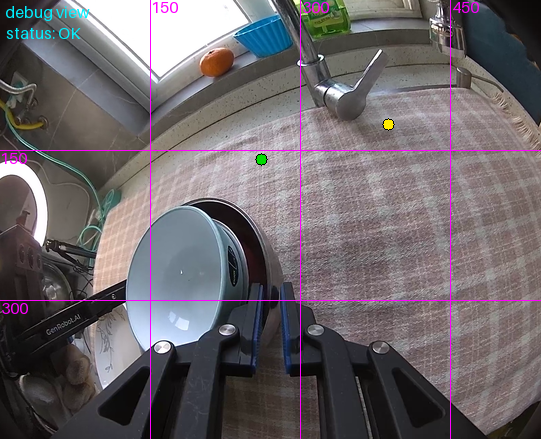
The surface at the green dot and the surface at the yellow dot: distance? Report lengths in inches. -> ~6.5 inches
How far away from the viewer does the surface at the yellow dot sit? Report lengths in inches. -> It's about 8.0 inches away.
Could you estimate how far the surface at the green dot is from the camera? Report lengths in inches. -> Its depth is about 10.3 inches.
